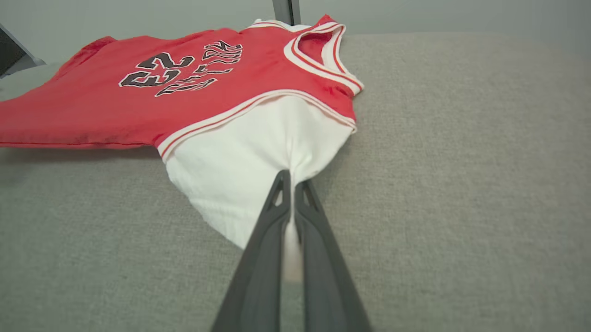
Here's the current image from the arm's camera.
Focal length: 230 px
- the surface at (151, 259) z distance from camera: 6.1 inches
- the surface at (138, 44) / the surface at (148, 184) distance: 11.6 inches
- which farther the surface at (197, 27) or the surface at (148, 184): The surface at (197, 27)
- the surface at (138, 44) depth (from camera): 13.9 inches
- the surface at (234, 78) depth (from camera): 9.5 inches
- direct distance the surface at (93, 237)–the surface at (197, 27): 25.1 inches
